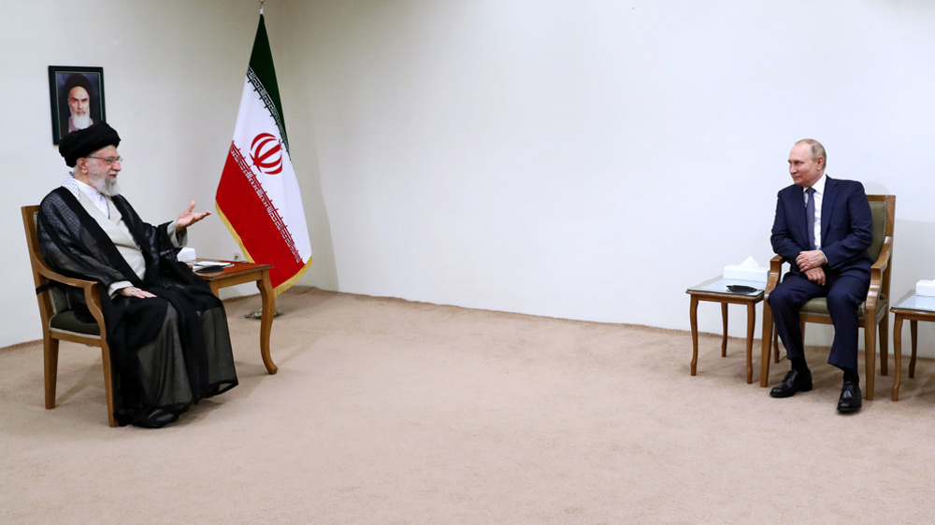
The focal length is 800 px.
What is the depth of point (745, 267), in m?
4.31
